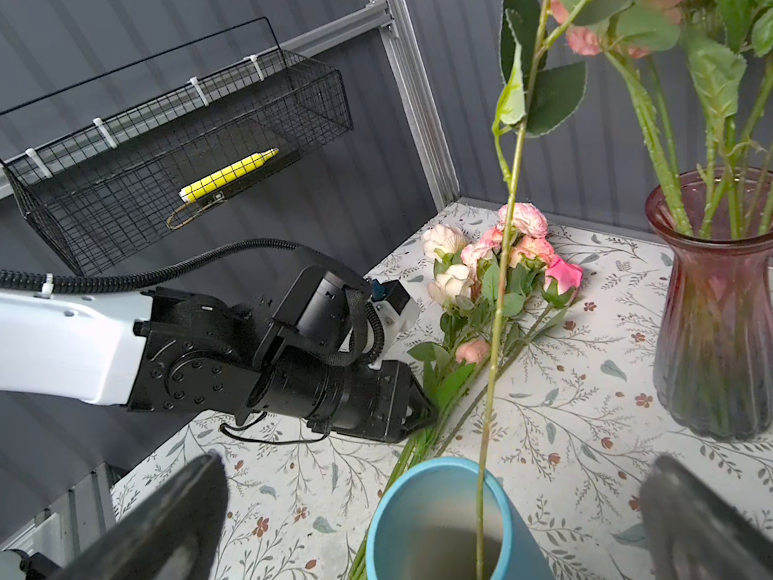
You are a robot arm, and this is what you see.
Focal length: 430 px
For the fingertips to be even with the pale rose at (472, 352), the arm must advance 352 millimetres.
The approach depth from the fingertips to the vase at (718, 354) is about 201 millimetres.
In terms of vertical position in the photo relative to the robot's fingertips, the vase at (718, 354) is further up.
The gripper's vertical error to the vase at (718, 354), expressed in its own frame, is 138 millimetres down.
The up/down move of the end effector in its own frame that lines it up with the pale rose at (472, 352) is 266 millimetres down.
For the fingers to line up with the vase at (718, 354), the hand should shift 218 millimetres right.
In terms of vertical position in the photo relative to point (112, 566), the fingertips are further up.
